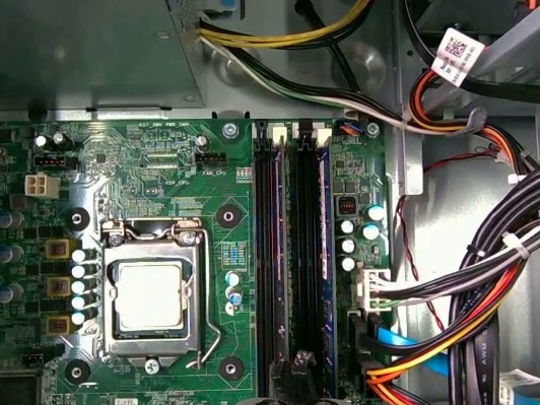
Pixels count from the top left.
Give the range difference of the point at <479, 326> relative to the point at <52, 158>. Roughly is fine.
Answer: -2 in
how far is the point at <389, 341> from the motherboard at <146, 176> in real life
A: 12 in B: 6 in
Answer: B
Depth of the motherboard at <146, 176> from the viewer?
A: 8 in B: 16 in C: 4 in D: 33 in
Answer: A
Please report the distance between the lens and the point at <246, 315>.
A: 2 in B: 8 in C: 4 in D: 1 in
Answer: B
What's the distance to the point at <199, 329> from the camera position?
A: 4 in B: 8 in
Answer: B
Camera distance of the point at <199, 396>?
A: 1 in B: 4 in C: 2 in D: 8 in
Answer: D
